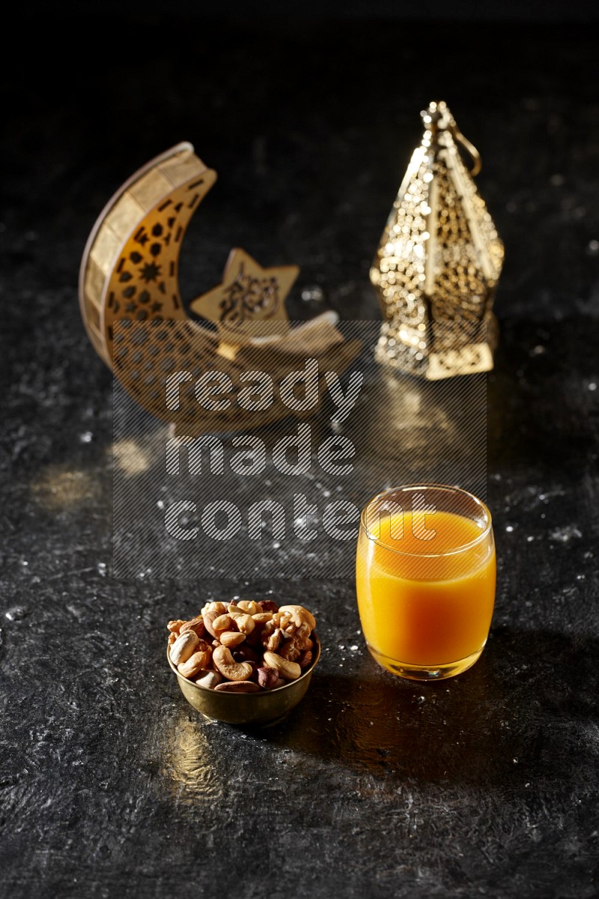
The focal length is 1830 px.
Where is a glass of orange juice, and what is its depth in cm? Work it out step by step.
Position in the image: (426, 579)
Edges: (426, 484), (426, 679)
Apparent size = 679 - 484 = 195 px
True size ≈ 10.6 cm
Distance from the camera = focal length * true size / apparent size = 1830 * 10.6 / 195 = 99.5 cm
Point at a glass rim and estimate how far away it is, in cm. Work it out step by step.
Position in the image: (428, 487)
Edges: (360, 517), (492, 521)
Apparent size = sqrt((492 - 360)^2 + (521 - 517)^2) = 132 px
True size ≈ 7.1 cm
Distance from the camera = focal length * true size / apparent size = 1830 * 7.1 / 132 = 98.4 cm
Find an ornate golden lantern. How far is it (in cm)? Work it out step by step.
Position in the image: (437, 261)
Edges: (435, 379), (440, 102)
Apparent size = sqrt((440 - 435)^2 + (379 - 102)^2) = 277 px
True size ≈ 18.9 cm
Distance from the camera = focal length * true size / apparent size = 1830 * 18.9 / 277 = 124.9 cm
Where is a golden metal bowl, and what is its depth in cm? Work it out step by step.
Position in the image: (247, 701)
Edges: (189, 703), (306, 688)
Apparent size = sqrt((306 - 189)^2 + (703 - 688)^2) = 118 px
True size ≈ 6.2 cm
Distance from the camera = focal length * true size / apparent size = 1830 * 6.2 / 118 = 96.2 cm
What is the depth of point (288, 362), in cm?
125.9
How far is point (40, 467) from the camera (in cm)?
121.4
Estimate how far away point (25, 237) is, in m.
1.55
